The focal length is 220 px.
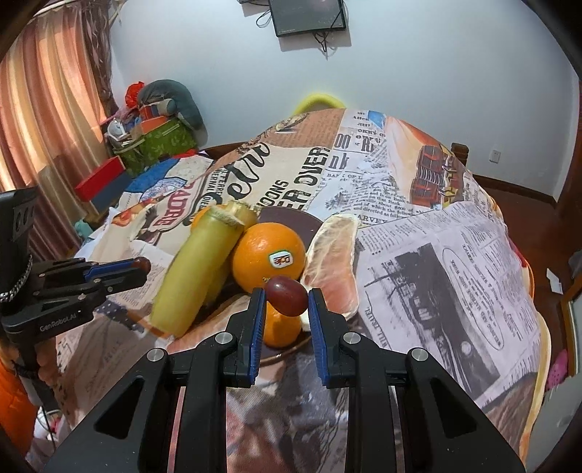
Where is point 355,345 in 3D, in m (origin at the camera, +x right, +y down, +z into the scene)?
(0.026, 0.038, 0.073)

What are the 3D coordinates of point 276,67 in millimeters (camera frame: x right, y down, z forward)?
(-46, -1063, 1072)

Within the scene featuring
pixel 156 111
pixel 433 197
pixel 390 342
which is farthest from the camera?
pixel 156 111

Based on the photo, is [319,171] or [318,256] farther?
[319,171]

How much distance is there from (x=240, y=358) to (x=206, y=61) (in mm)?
1720

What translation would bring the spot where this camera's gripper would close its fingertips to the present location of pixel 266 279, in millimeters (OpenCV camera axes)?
(-15, -7, 45)

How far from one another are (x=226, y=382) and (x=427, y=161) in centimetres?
47.8

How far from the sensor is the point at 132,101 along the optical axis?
1.32 meters

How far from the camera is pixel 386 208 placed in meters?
0.28

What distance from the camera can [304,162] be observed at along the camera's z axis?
41.7cm

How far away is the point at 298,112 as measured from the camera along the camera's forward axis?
1.24 metres

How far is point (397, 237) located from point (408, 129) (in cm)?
40.1

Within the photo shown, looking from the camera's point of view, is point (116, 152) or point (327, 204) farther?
point (116, 152)

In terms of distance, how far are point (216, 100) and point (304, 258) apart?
5.246 ft

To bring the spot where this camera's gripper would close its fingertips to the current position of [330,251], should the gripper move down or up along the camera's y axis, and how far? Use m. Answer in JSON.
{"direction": "up", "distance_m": 0.028}

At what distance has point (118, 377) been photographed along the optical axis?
0.15 m

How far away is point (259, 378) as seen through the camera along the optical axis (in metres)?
0.15

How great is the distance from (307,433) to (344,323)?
0.332ft

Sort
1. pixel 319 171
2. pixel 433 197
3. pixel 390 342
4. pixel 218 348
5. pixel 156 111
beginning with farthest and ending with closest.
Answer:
pixel 156 111
pixel 319 171
pixel 433 197
pixel 390 342
pixel 218 348

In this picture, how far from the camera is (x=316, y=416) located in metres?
0.12

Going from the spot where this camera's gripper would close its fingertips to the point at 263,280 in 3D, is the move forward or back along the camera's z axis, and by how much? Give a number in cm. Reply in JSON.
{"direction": "forward", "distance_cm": 4.6}

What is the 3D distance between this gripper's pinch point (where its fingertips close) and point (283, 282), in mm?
16

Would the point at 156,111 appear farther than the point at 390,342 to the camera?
Yes

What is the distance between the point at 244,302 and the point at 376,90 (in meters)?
1.38

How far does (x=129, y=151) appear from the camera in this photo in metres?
1.27

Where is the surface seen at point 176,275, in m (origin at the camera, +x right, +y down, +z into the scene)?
(-0.082, 0.026, 0.157)

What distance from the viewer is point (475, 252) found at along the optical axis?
0.651ft
